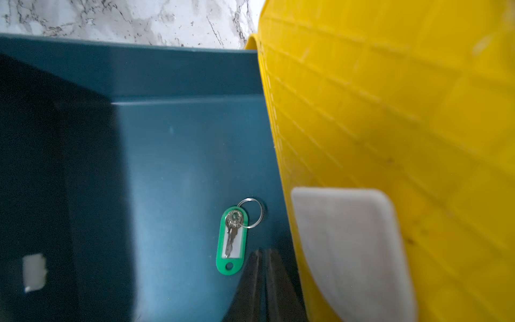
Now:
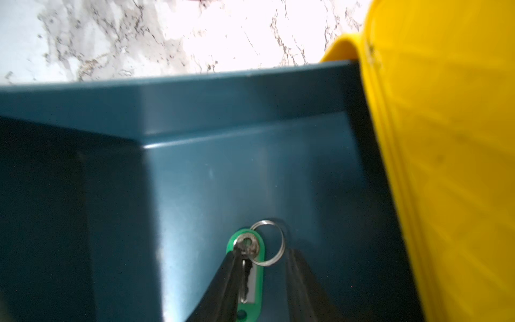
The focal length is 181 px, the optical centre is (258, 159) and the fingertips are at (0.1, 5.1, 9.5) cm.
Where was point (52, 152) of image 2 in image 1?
[34, 98]
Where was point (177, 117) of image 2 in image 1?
[144, 81]
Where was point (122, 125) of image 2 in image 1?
[97, 81]
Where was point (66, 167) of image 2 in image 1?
[45, 114]
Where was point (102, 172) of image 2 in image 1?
[77, 122]
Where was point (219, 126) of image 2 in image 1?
[179, 94]
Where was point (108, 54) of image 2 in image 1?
[74, 23]
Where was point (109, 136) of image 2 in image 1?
[86, 90]
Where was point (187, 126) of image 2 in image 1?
[152, 89]
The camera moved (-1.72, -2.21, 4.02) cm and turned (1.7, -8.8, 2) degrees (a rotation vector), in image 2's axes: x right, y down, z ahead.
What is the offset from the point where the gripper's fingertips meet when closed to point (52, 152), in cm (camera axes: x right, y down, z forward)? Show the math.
In image 1: (34, 98)
Lens distortion: small
Without the rotation = (34, 98) rotated by (-1.7, 8.8, -2) degrees = (93, 119)
Disparity in x = 93 - 52 = 41 px
Pixels from centre = 93 - 258 = -165 px
Depth = (focal length * move right - pixels from centre * move ahead) / disparity = (181 * (-1.72) - (-165) * 4.02) / 41 = (-311.32 - (-663.3)) / 41 = 351.98 / 41 = 8.6 cm
Right of the camera = (x - centre x) * depth / focal length = (52 - 258) * 8.6 / 181 = -9.8 cm
Down from the camera = (y - centre y) * depth / focal length = (152 - 159) * 8.6 / 181 = -0.3 cm
From the fingertips = (right, down, depth) - fingertips = (-9.8, -0.3, 8.6) - (0.1, 5.1, 9.5) = (-9.9, -5.4, -0.9) cm
Between the fingers? no
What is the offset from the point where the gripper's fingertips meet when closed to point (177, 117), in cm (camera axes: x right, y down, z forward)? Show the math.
In image 1: (144, 81)
Lens distortion: small, but non-square pixels can throw off triangulation
Estimated depth: about 8.0 cm
Right of the camera: about -3.6 cm
Down from the camera: about -1.7 cm
From the fingertips = (right, down, depth) - fingertips = (-3.6, -1.7, 8.0) - (0.1, 5.1, 9.5) = (-3.7, -6.8, -1.5) cm
Between the fingers? no
